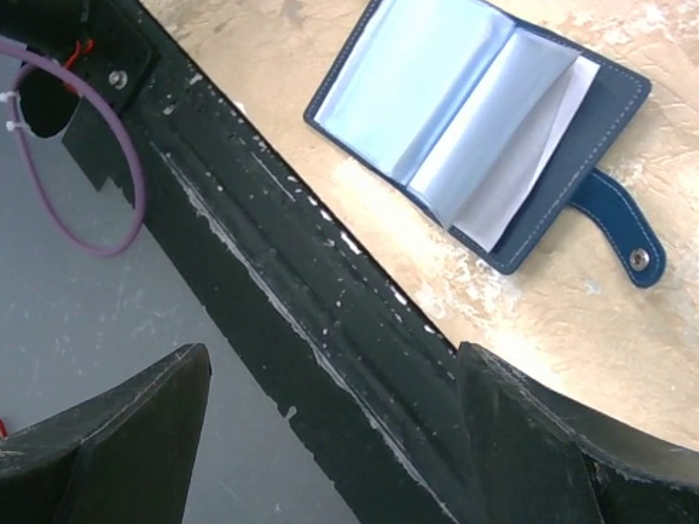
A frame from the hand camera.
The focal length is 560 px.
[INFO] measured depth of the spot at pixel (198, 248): 38.1cm
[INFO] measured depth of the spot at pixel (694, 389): 24.7cm
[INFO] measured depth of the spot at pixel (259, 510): 35.5cm
